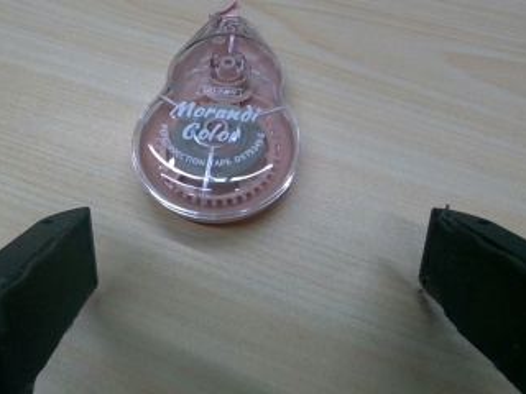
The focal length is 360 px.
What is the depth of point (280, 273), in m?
0.104
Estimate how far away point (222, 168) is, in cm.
10.4
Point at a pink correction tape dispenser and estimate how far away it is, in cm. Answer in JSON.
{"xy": [216, 140], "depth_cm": 10.6}
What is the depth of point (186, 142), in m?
0.107
